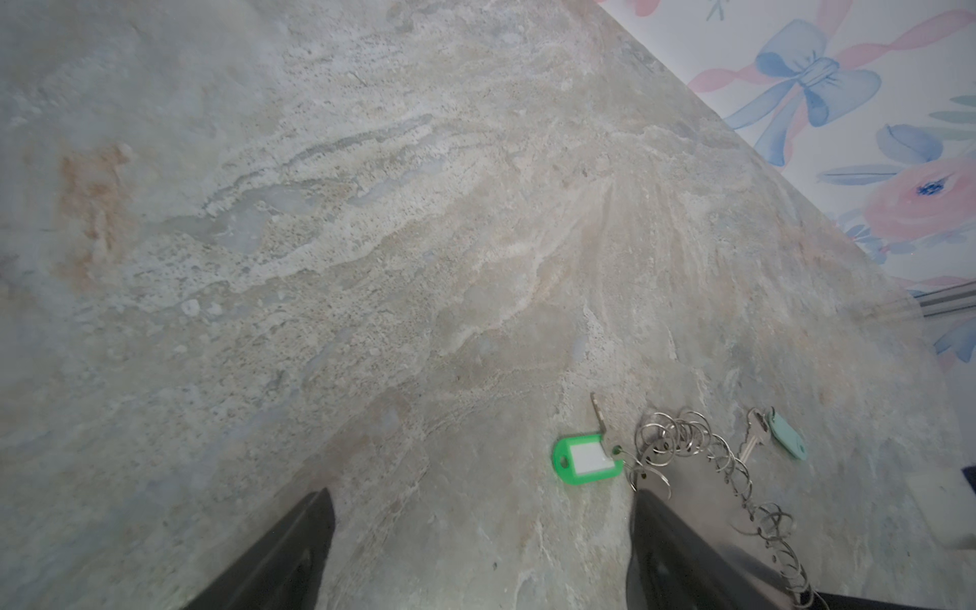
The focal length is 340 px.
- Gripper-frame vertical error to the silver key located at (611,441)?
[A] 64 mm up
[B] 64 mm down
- B
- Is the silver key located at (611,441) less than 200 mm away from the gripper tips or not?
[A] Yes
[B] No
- A
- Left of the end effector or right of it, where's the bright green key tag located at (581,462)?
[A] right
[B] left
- A
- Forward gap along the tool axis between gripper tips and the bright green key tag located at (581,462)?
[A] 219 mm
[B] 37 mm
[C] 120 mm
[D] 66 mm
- D
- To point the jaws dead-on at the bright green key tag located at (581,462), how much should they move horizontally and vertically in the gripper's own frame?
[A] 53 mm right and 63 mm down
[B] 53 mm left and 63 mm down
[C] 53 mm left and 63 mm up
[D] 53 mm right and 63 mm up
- A
